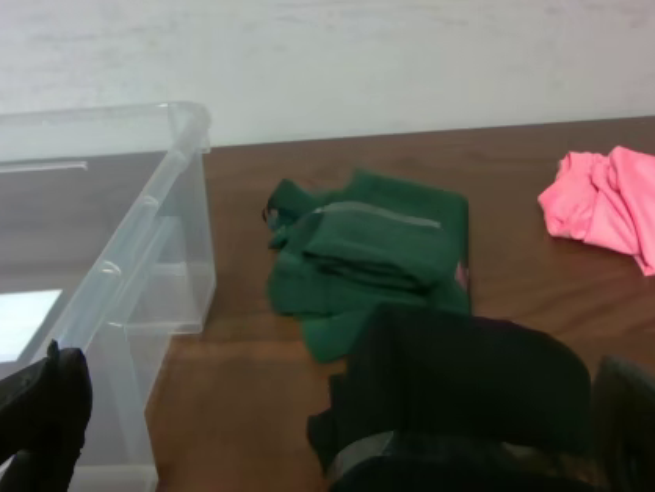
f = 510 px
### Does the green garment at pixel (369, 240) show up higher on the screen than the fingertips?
Yes.

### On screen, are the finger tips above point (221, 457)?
Yes.

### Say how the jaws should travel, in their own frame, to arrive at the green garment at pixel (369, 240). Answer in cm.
Move the gripper 1.8 centimetres right, 8.6 centimetres down and 22.1 centimetres forward.

